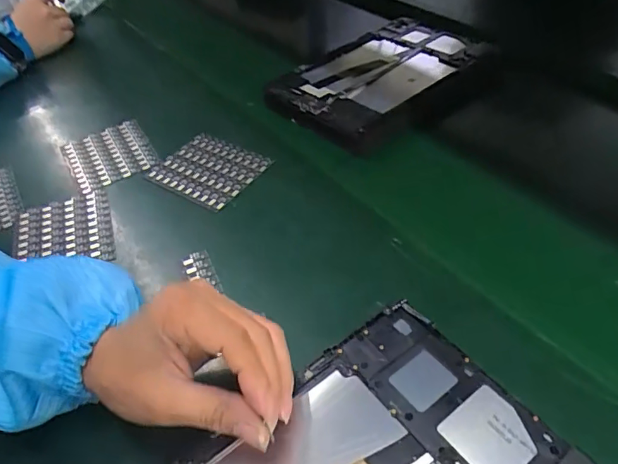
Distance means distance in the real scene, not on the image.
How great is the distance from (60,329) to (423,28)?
2.063 ft

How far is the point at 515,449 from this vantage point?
0.257m

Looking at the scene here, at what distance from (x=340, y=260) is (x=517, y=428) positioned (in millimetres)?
169

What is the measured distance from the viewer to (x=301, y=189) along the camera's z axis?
445 mm

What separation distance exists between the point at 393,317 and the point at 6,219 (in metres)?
0.374

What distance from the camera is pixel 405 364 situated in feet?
0.978

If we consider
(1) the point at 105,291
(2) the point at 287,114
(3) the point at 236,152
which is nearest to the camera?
(1) the point at 105,291

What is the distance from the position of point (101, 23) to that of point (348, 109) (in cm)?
53.3

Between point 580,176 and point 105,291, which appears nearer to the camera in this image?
point 105,291

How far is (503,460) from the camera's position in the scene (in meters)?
0.253

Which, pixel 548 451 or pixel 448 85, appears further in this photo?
pixel 448 85

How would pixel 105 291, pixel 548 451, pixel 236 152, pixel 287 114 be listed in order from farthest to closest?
1. pixel 287 114
2. pixel 236 152
3. pixel 105 291
4. pixel 548 451

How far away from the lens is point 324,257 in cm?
38.3

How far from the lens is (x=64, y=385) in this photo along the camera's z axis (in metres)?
0.269

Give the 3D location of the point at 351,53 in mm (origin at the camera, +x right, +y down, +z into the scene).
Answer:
(55, -230, 626)

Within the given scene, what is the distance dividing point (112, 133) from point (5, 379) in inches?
13.30

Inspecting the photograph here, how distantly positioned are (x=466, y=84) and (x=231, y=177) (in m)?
0.314

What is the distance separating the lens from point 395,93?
1.687 ft

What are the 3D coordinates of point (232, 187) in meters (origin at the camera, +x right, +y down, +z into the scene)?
(-0.072, -0.042, 0.461)

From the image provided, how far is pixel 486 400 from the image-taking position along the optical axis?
0.908ft

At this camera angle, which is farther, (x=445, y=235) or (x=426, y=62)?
(x=426, y=62)

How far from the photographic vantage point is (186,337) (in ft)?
0.796

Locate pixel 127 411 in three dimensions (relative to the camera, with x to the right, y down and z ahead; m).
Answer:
(-0.095, 0.094, 0.253)
